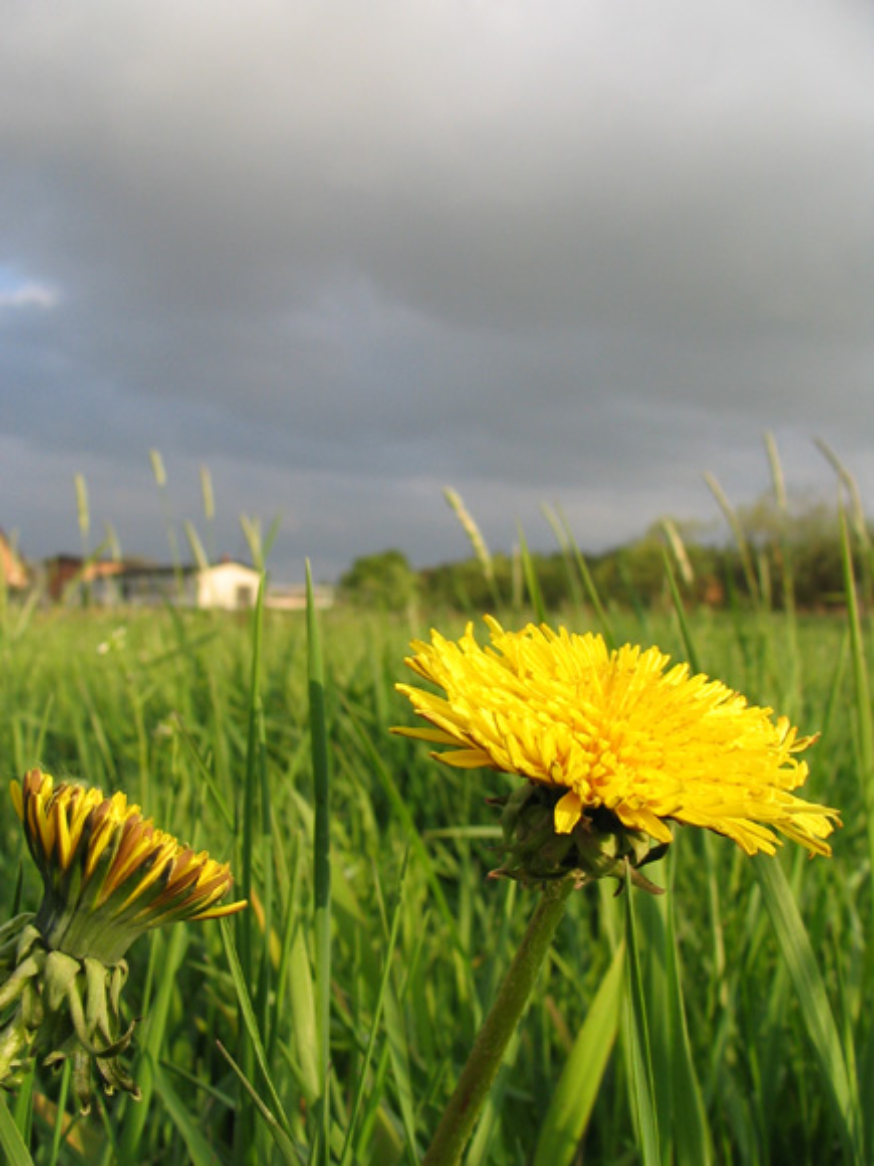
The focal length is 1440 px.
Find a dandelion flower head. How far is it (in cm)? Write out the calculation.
Pixel: (617, 736)
Opposite edges: (408, 664), (834, 813)
Span in pixels = √((834 - 408)² + (813 - 664)²) = 451 px
Real span ≈ 4.3 cm
Depth = focal length · real span / span in pixels = 1440 · 4.3 / 451 = 13.7 cm
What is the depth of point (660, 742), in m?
0.139
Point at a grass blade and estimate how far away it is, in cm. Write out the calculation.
Pixel: (812, 1002)
Opposite edges: (764, 857), (860, 1158)
Span in pixels = √((860 - 764)² + (1158 - 857)²) = 316 px
Real span ≈ 3.7 cm
Depth = focal length · real span / span in pixels = 1440 · 3.7 / 316 = 16.9 cm
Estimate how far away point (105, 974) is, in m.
0.129
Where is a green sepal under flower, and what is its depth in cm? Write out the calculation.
Pixel: (569, 849)
Opposite edges: (501, 827), (653, 861)
Span in pixels = √((653 - 501)² + (861 - 827)²) = 156 px
Real span ≈ 1.5 cm
Depth = focal length · real span / span in pixels = 1440 · 1.5 / 156 = 13.8 cm
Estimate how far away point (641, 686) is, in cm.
14.3
